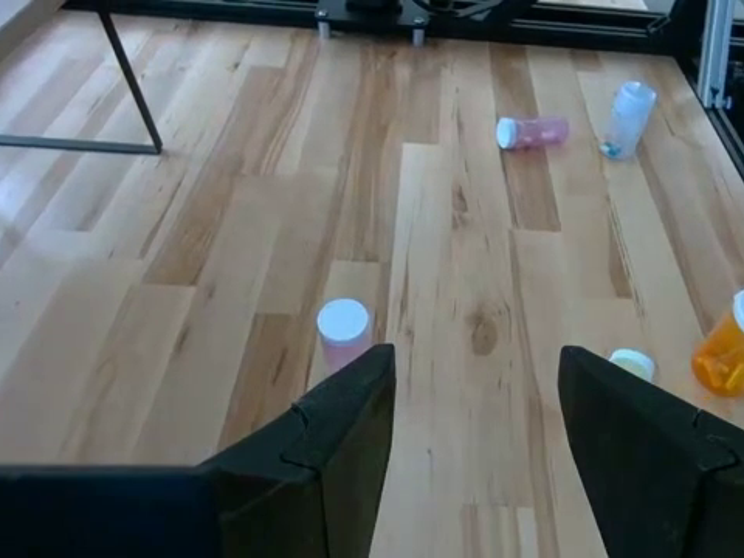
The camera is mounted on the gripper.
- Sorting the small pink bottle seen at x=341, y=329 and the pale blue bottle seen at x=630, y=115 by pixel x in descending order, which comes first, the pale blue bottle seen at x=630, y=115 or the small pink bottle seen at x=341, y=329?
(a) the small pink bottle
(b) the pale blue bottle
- b
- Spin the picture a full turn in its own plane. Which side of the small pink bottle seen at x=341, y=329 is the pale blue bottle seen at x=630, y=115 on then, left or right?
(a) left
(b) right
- b
